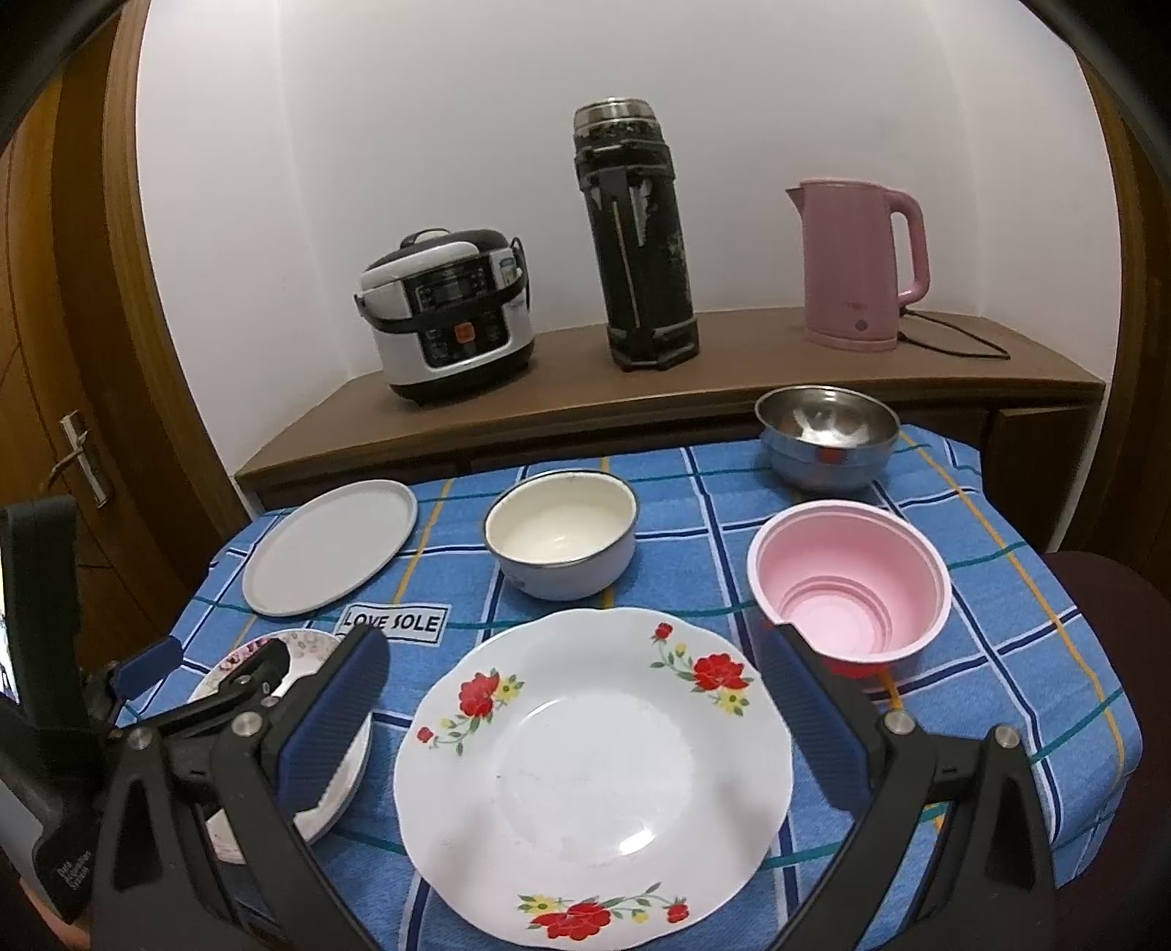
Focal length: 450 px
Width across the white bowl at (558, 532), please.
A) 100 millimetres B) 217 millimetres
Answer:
A
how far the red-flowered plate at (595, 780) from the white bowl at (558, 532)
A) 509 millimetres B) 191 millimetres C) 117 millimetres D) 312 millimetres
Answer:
B
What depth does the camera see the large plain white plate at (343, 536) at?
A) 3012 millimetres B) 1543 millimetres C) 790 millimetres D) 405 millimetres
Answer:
D
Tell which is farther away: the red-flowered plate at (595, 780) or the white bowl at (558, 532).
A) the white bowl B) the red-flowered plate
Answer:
A
